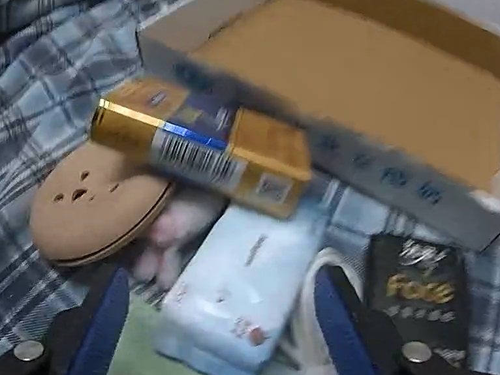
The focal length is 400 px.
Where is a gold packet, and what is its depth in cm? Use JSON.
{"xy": [205, 145], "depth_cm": 14.7}
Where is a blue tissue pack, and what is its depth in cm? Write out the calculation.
Position in the image: (245, 295)
Opposite edges: (192, 257), (293, 305)
Apparent size = √((293 - 192)² + (305 - 257)²) = 112 px
Physical size ≈ 4.1 cm
Distance = focal length · physical size / apparent size = 400 · 4.1 / 112 = 14.6 cm
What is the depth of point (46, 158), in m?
0.211
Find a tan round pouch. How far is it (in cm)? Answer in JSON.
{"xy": [94, 206], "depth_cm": 16.4}
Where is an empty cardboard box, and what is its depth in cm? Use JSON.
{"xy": [356, 72], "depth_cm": 27.1}
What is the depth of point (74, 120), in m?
0.243
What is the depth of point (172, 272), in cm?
17.0
